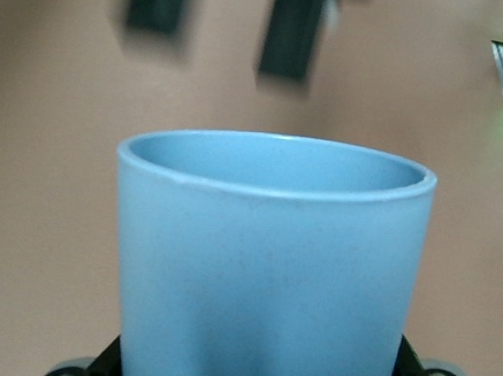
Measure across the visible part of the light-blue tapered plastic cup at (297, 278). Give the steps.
Actual size ≈ 6.7 cm
Opposite edges: (120, 278), (414, 278)
Size in pixels = 414 − 120 = 294 px
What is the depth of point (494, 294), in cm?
61.1
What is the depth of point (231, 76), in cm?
68.6
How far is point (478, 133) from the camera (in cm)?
77.2
